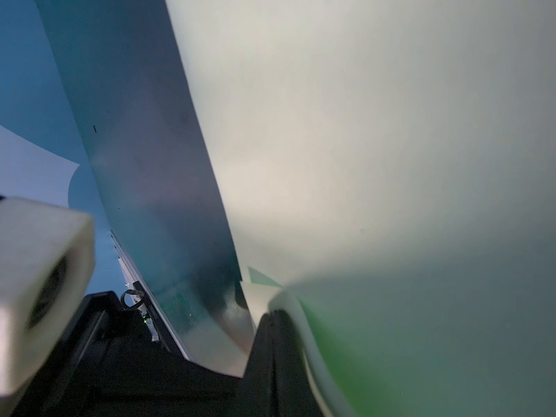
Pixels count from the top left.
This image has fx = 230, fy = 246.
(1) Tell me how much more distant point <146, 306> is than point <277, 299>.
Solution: 0.289 m
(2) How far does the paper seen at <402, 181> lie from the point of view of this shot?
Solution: 0.046 m
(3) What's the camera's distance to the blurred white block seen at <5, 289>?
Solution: 0.044 m
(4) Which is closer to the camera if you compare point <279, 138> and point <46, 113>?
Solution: Point <279, 138>
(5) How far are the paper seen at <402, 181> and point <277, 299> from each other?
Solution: 0.068 m
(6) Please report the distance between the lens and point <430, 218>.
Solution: 0.046 m
